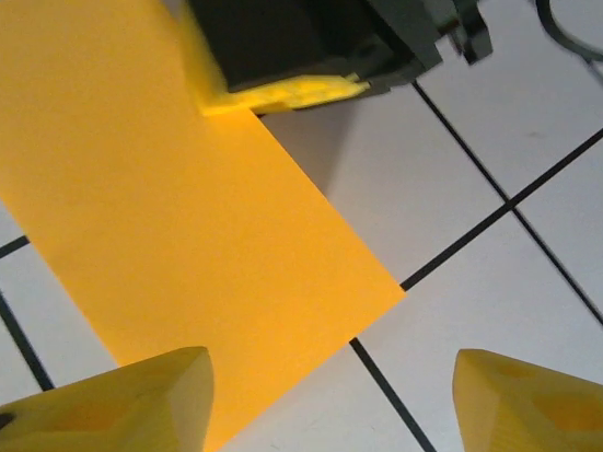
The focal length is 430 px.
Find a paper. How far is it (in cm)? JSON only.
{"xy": [185, 232], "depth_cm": 15.9}
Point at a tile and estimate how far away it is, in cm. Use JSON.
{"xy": [382, 158], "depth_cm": 20.2}
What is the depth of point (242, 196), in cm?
15.7
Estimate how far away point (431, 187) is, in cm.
20.2
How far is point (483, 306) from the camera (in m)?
0.189
